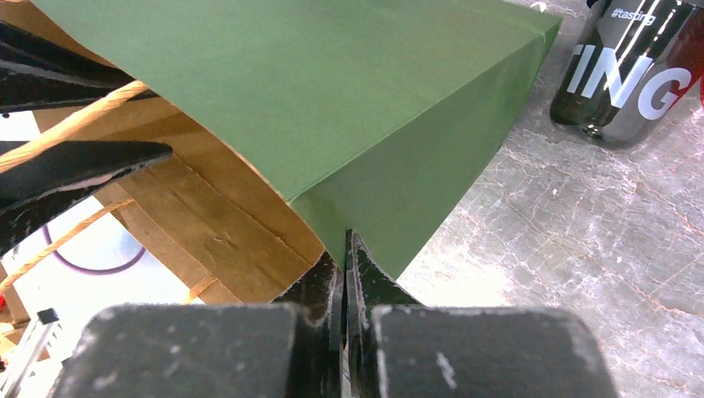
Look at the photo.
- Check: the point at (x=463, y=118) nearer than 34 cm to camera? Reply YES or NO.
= YES.
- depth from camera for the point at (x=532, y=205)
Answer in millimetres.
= 317
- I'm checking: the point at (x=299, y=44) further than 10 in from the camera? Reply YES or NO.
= NO.
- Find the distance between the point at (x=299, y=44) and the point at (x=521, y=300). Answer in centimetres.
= 29.6
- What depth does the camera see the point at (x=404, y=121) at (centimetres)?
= 13.2
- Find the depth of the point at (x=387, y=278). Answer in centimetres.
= 9.5
